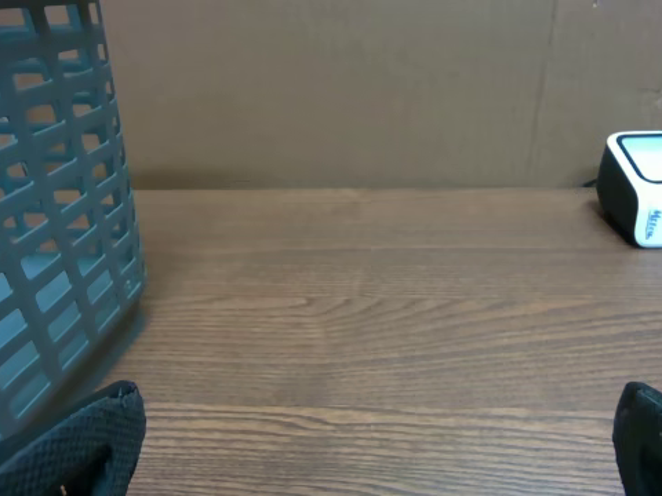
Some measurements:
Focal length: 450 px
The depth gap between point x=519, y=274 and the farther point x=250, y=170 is 23.1 cm.
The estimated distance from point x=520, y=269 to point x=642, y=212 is 13.6 cm.
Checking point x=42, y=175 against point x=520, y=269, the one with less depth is point x=42, y=175.
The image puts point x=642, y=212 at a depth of 41.5 cm.
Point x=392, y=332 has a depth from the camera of 35.9 cm.
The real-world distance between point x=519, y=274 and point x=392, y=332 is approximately 14.6 cm.
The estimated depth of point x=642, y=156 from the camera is 44.3 cm.
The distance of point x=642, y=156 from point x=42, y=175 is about 52.4 cm.
